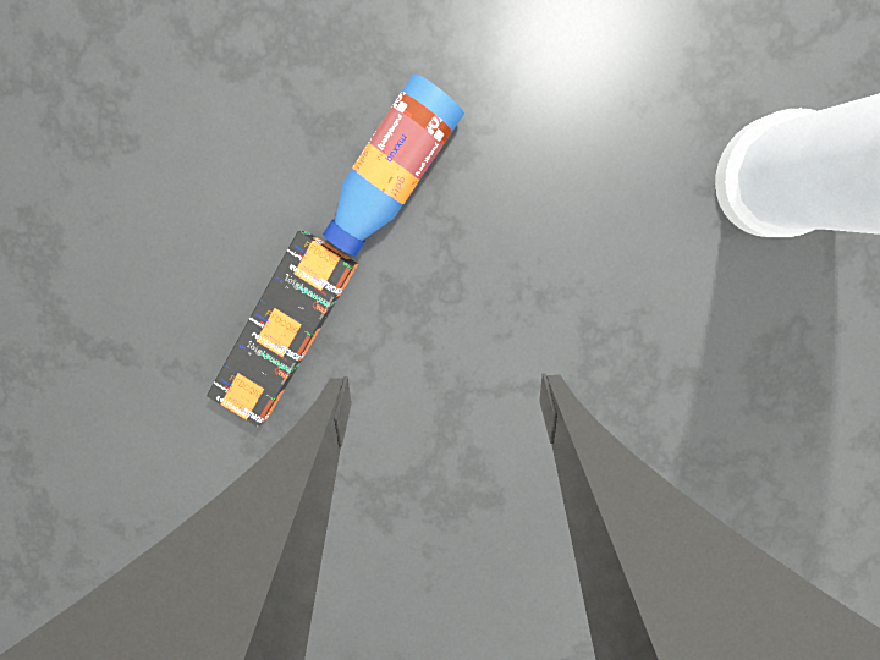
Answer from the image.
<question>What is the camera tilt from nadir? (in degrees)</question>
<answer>12</answer>
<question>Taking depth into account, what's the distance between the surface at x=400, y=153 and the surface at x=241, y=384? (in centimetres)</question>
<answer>22.6</answer>
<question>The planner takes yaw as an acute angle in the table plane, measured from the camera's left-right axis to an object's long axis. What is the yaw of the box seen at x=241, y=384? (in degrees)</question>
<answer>58</answer>
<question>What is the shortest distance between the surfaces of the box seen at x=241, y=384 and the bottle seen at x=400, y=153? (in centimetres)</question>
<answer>0.8</answer>
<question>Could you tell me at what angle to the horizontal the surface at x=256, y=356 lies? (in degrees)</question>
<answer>0</answer>
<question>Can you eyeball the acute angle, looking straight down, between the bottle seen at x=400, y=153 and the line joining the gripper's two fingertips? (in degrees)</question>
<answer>53</answer>
